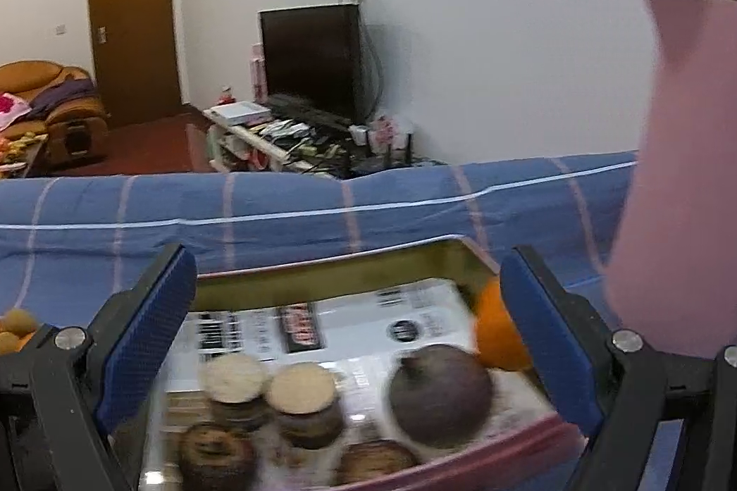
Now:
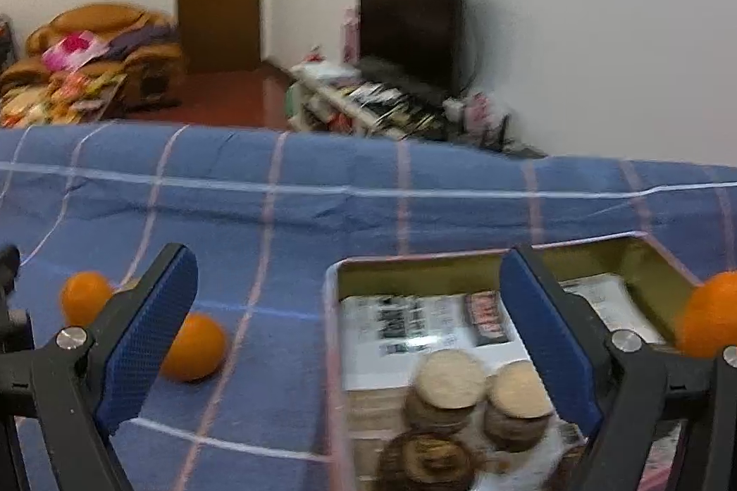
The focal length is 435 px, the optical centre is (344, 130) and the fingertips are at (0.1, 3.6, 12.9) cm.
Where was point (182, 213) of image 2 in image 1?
[53, 253]
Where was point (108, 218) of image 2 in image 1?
out of view
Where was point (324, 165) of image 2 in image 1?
[161, 201]
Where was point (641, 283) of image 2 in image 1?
[470, 284]
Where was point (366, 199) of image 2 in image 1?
[195, 228]
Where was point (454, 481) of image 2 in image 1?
[228, 465]
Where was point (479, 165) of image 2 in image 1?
[299, 188]
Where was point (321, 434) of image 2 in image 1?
[144, 429]
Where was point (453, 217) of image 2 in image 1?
[274, 237]
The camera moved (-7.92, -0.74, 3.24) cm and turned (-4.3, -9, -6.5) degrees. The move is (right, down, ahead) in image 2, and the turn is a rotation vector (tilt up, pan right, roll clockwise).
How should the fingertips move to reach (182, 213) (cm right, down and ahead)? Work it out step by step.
In image 1: (53, 253)
Lens distortion: too large to triangulate
Depth ~ 28.5 cm
Right of the camera ~ -11.4 cm
Down from the camera ~ 5.8 cm
Offset = (right, down, depth) - fingertips = (-11.4, 5.8, 28.5) - (0.1, 3.6, 12.9) = (-11.5, 2.2, 15.6) cm
Is that point where the fingertips would close? no
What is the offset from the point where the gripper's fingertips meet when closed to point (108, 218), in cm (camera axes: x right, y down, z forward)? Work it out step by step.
In image 1: out of view, so can't triangulate
Depth ~ 28.7 cm
Right of the camera ~ -17.8 cm
Down from the camera ~ 6.6 cm
Offset = (right, down, depth) - fingertips = (-17.8, 6.6, 28.7) - (0.1, 3.6, 12.9) = (-17.9, 3.0, 15.8) cm
Is that point where the fingertips would close? no
